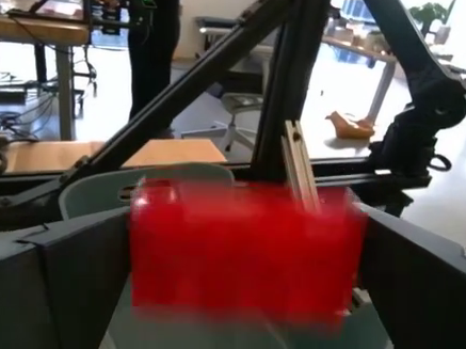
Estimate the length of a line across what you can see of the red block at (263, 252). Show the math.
True size ≈ 6.1 cm
Edges: (131, 247), (358, 257)
Size in the image = √((358 − 131)² + (257 − 247)²) = 227 px
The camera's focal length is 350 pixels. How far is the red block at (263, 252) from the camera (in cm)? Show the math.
Depth = focal length × true size ÷ size in the image = 350 × 6.1 ÷ 227 = 9.4 cm
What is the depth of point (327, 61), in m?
3.875
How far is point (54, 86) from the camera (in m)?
2.464
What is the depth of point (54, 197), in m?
0.317
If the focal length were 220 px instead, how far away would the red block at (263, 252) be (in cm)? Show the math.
Depth = focal length × true size ÷ size in the image = 220 × 6.1 ÷ 227 = 5.9 cm
